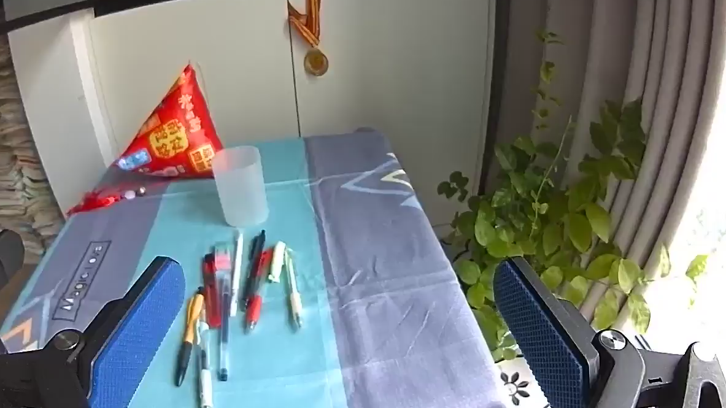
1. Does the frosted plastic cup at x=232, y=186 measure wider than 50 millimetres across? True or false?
true
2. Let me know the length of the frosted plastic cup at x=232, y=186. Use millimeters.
Somewhere around 116 millimetres.
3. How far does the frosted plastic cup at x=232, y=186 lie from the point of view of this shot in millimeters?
It's about 491 millimetres away.
